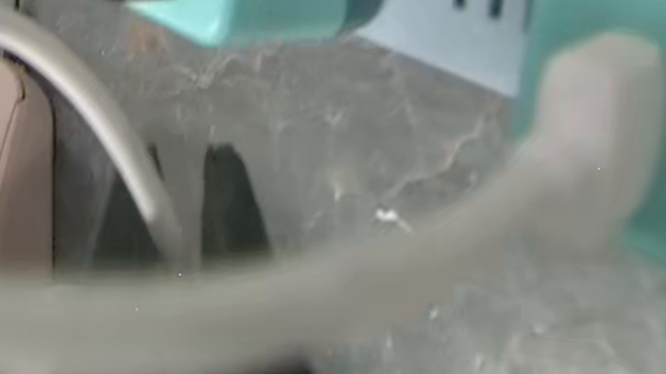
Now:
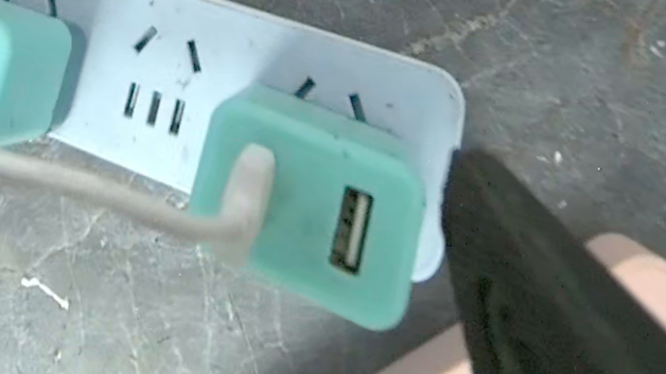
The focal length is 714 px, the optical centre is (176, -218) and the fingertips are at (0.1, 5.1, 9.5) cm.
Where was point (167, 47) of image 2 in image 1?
out of view
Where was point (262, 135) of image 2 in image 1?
[634, 14]
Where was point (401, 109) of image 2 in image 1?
out of view
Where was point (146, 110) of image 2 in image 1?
out of view
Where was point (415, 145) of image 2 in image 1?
out of view
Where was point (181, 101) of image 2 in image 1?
out of view
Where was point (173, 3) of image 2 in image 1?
out of view
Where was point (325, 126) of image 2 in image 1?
out of view
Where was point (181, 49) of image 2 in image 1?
out of view
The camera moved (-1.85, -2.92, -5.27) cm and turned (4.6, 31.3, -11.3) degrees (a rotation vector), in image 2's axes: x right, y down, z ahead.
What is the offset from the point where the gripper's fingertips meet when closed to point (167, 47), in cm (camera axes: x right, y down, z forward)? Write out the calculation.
Same point in image 1: out of view, so can't triangulate
Depth ~ 18.8 cm
Right of the camera ~ -0.3 cm
Down from the camera ~ 6.5 cm
From the fingertips = (right, down, depth) - fingertips = (-0.3, 6.5, 18.8) - (0.1, 5.1, 9.5) = (-0.4, 1.4, 9.3) cm
Between the fingers? no
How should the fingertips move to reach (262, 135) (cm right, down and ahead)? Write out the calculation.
Same point in image 1: (634, 14)
Lens distortion: small
Without the rotation = (634, 14) rotated by (-4.6, -31.3, 11.3) degrees = (151, 80)
Shift in x = 151 - 262 = -111 px
Pixels from centre = 151 - 176 = -25 px
Depth = (focal length * move right - pixels from centre * move ahead) / shift = (714 * (-1.85) - (-25) * (-5.27)) / (-111) = (-1320.9 - 131.75) / (-111) = -1452.65 / (-111) = 13.1 cm
Right of the camera ~ 1.6 cm
Down from the camera ~ 6.1 cm
From the fingertips = (right, down, depth) - fingertips = (1.6, 6.1, 13.1) - (0.1, 5.1, 9.5) = (1.5, 1.0, 3.6) cm
Between the fingers? no
